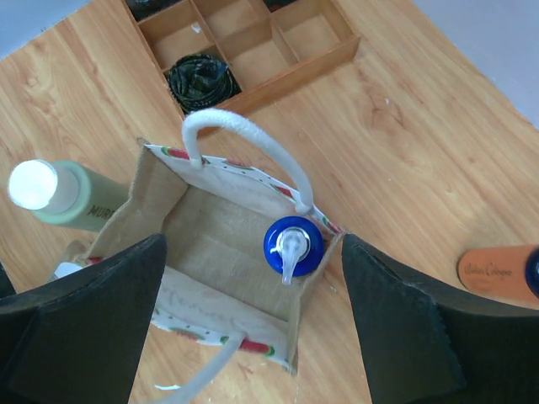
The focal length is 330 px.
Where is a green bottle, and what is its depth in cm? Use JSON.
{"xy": [64, 194], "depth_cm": 31.3}
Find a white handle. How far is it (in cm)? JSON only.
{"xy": [212, 117], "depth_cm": 19.0}
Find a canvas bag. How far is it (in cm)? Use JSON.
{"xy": [214, 205], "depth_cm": 44.7}
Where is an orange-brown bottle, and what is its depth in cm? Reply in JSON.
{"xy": [497, 271], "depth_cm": 32.7}
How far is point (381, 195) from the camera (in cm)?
43.6
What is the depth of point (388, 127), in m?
0.453
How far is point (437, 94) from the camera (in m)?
0.457
